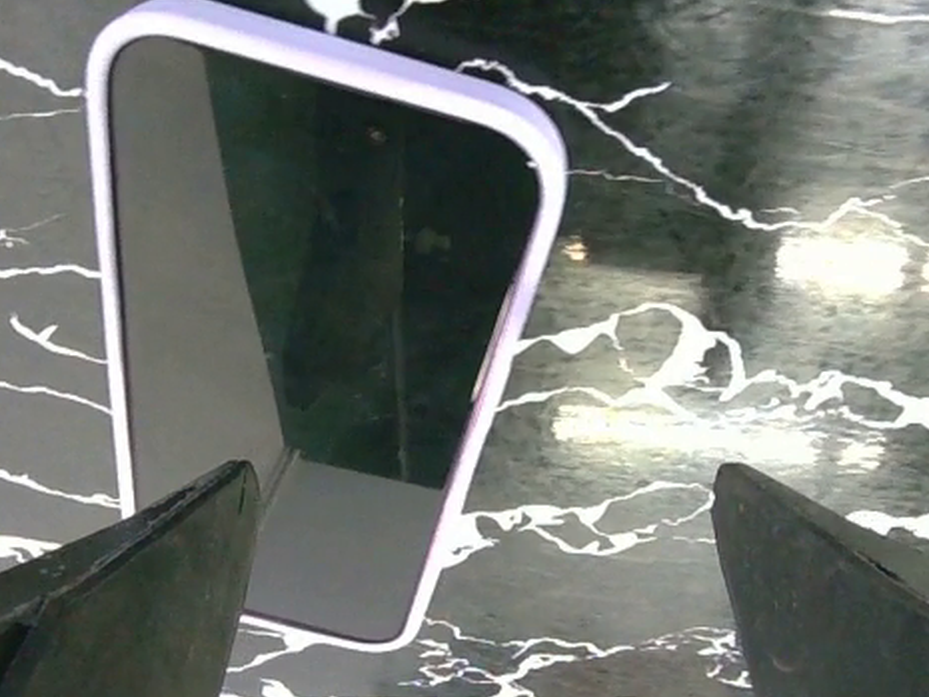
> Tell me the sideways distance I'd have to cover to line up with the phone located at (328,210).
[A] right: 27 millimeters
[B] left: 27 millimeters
[B]
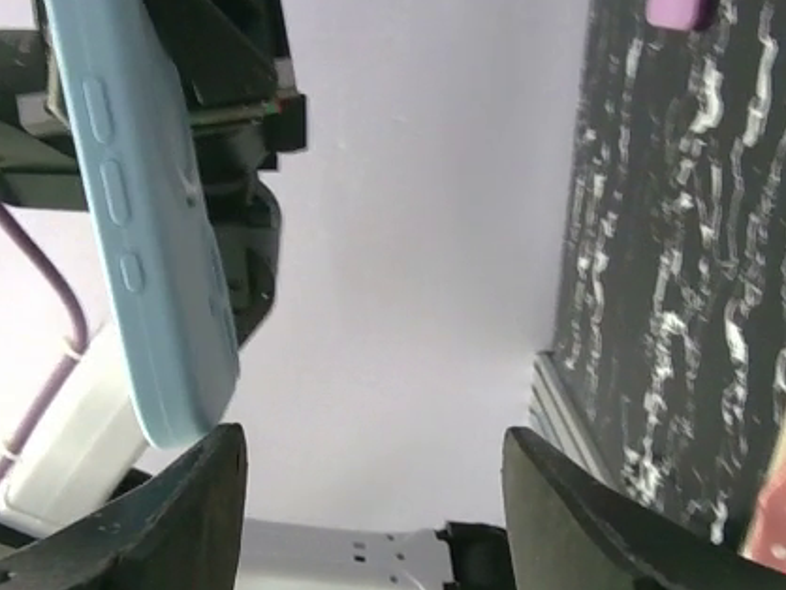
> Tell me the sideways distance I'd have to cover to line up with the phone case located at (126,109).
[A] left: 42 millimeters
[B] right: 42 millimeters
[A]
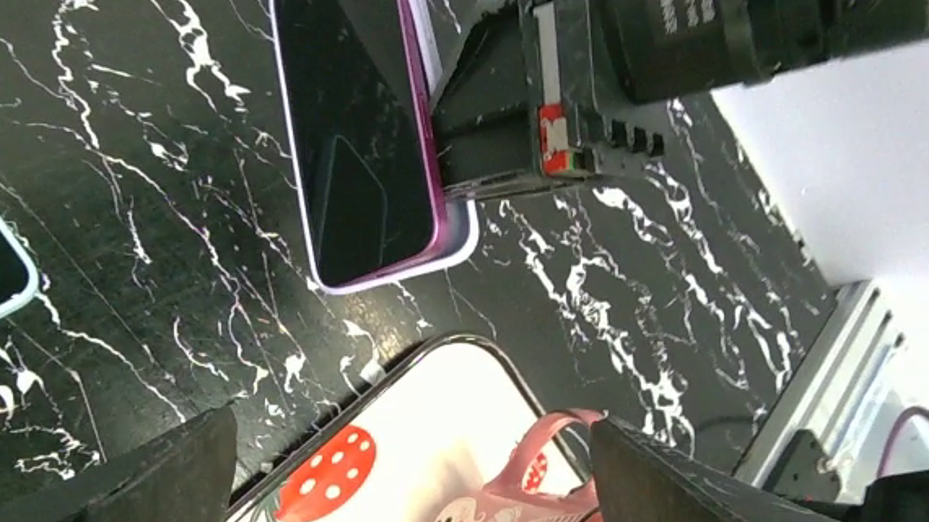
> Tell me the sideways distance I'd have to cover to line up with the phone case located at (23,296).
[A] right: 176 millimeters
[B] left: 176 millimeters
[B]
